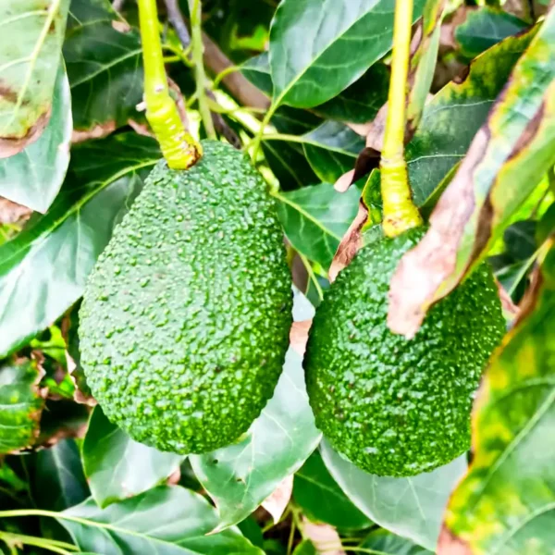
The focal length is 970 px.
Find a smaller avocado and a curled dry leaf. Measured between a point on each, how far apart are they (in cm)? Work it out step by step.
Smaller avocado: pixel (395, 370), depth: about 31.0 cm
Curled dry leaf: pixel (350, 242), depth: about 36.2 cm
Difference in the image plane: about 4.4 cm
Depth difference = 36.2 - 31.0 = 5.2 cm
Total distance = sqrt(difference in the image plane^2 + depth difference^2) = sqrt(4.4^2 + 5.2^2) = 6.8 cm
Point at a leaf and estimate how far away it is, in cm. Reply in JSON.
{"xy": [264, 445], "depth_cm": 39.8}
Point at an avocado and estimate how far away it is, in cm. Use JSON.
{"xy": [190, 307], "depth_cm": 31.9}
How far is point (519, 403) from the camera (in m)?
0.250
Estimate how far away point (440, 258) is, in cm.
24.8
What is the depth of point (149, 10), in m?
0.310
